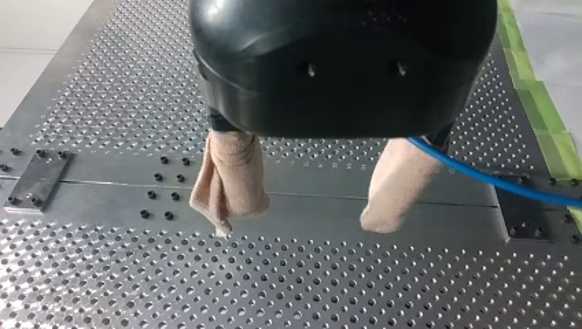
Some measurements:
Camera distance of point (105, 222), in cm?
Approximately 52 centimeters.

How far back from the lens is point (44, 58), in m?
I'd estimate 1.80 meters.

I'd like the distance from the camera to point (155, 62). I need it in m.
Looks like 0.72 meters.

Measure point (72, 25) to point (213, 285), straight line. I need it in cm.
They're about 167 centimeters apart.

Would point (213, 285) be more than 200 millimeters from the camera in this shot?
Yes

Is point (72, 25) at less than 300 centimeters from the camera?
Yes

